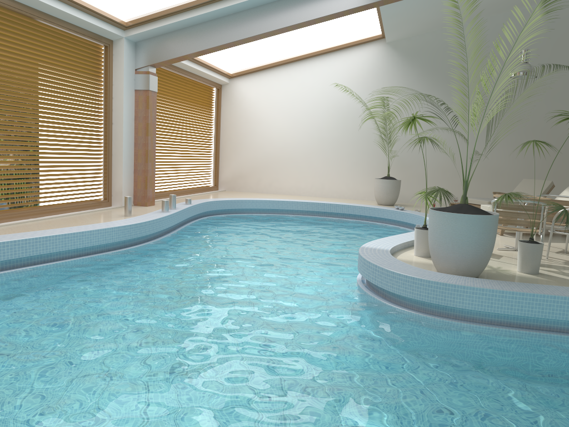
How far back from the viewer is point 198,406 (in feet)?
8.73

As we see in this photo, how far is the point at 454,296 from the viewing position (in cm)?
426

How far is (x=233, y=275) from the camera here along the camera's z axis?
5532 mm

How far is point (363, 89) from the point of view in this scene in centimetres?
1308

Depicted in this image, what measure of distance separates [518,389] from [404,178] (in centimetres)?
1036

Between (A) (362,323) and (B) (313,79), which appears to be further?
(B) (313,79)

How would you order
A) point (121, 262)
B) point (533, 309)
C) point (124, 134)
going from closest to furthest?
point (533, 309) < point (121, 262) < point (124, 134)

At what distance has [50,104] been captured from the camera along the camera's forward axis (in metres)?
7.83

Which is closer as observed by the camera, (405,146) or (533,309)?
(533,309)

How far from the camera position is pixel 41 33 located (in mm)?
7534

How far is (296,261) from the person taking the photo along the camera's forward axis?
6.46m

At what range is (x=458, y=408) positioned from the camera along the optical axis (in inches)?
109

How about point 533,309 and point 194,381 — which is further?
point 533,309

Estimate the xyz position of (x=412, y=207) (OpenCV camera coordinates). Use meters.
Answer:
(3.13, -0.16, 12.11)

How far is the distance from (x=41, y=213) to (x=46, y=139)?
120 centimetres

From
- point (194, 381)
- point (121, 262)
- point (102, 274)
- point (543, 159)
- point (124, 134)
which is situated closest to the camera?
point (194, 381)

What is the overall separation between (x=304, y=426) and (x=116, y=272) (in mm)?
3536

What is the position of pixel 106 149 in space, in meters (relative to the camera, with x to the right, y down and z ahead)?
(-3.24, -1.17, 8.98)

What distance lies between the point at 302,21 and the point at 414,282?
220 inches

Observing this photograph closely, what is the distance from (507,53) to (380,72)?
307 cm

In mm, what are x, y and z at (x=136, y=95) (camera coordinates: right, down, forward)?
(-2790, -2224, 9283)

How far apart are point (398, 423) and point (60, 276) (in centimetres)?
391

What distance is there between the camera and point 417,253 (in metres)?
5.83
